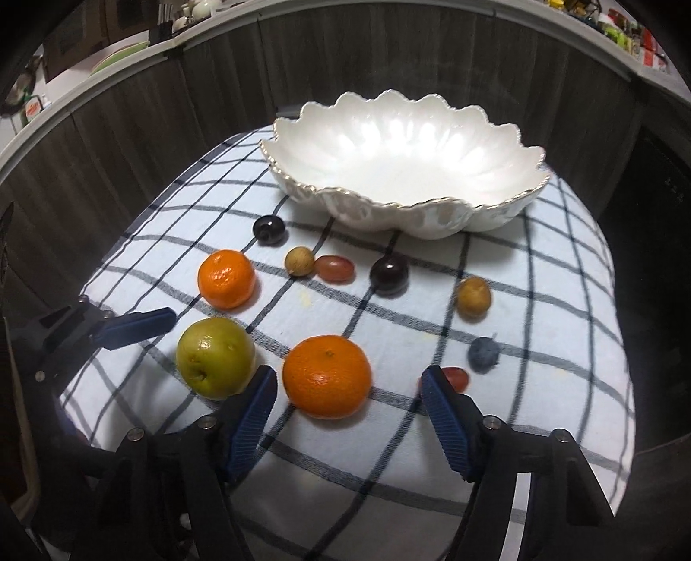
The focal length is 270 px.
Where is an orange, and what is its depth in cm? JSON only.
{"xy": [327, 376], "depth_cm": 11.9}
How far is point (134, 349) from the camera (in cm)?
16.5
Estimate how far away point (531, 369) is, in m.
0.141
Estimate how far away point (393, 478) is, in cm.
11.6
